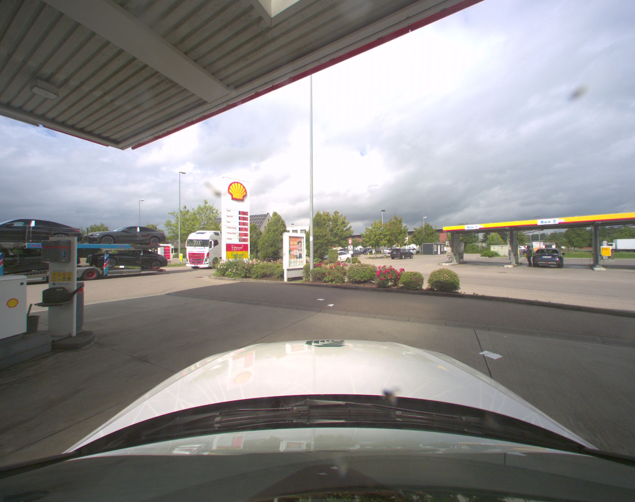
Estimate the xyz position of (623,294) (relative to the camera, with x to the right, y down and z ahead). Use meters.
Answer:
(11.15, 1.62, 8.78)

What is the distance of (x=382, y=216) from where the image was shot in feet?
136

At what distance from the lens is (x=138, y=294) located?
9.73 meters

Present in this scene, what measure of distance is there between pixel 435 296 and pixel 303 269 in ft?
23.3

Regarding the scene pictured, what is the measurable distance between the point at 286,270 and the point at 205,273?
10975 millimetres

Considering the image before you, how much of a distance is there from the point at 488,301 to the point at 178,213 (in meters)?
77.9

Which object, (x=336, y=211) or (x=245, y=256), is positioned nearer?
(x=245, y=256)

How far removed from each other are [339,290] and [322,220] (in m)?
18.3

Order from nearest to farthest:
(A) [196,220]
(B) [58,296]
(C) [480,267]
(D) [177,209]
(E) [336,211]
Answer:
1. (B) [58,296]
2. (C) [480,267]
3. (E) [336,211]
4. (A) [196,220]
5. (D) [177,209]

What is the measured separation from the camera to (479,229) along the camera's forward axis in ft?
79.6

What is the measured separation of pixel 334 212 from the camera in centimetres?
3333

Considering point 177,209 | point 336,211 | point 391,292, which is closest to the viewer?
point 391,292

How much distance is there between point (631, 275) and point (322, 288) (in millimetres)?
17639

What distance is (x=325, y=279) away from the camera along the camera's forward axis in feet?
38.7

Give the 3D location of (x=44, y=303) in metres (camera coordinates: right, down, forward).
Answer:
(-4.65, 0.89, 3.98)

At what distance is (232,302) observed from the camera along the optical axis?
7.77 metres

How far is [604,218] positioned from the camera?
1567 centimetres

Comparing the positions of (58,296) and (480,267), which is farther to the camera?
(480,267)

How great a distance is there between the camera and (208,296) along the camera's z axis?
8.85 m

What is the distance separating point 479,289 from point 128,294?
1461 centimetres

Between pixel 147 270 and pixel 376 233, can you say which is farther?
pixel 376 233

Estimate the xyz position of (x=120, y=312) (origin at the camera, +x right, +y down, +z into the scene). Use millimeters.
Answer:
(-5512, 1708, 6494)

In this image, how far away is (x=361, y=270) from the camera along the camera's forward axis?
10.2 metres
